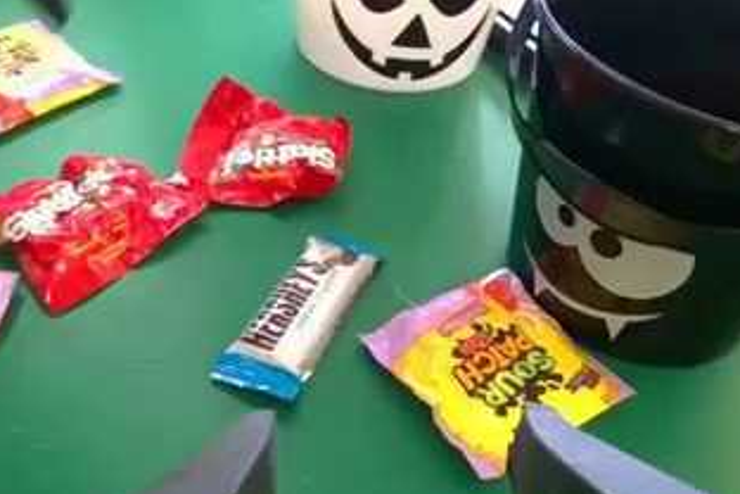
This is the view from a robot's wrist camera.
If the image were rotated 180 degrees, which side of the red packet @ [264, 155] would the yellow packet @ [475, 347] be on, left or right?
Options: left | right
left
To shift a zoomed-in viewing window from the yellow packet @ [475, 347] over to the red packet @ [264, 155], would the window move left or right?
Options: left | right
left
